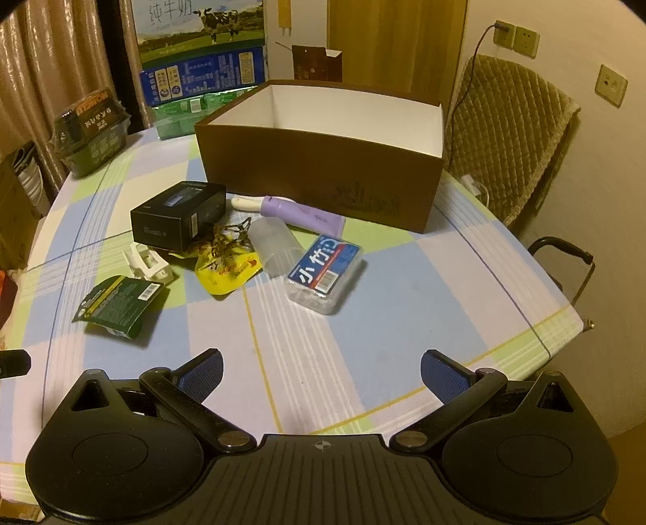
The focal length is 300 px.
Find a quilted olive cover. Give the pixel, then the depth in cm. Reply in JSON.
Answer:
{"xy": [508, 137], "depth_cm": 68.6}

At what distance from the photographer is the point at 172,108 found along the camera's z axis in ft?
1.719

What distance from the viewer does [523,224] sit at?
32.49 inches

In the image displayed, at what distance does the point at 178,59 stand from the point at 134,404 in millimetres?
654

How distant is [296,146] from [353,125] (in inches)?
10.01

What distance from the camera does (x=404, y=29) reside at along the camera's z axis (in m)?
0.568

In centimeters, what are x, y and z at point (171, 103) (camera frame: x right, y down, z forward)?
(-32.2, -38.3, 51.3)

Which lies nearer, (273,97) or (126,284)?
(126,284)

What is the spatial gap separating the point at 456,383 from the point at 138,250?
36.3 centimetres

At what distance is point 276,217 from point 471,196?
33.1 cm

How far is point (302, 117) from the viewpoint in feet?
1.785

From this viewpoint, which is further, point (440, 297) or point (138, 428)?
point (440, 297)

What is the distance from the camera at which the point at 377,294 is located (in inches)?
13.24

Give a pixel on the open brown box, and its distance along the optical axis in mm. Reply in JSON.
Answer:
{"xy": [318, 170], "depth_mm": 355}

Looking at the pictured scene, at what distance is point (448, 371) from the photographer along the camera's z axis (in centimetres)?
10.0

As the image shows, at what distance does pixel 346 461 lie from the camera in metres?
0.051

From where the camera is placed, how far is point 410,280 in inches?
13.73

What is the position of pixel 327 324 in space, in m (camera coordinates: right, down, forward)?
(0.007, 0.046, 0.313)

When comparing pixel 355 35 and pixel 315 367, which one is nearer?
pixel 315 367

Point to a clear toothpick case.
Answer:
(325, 275)
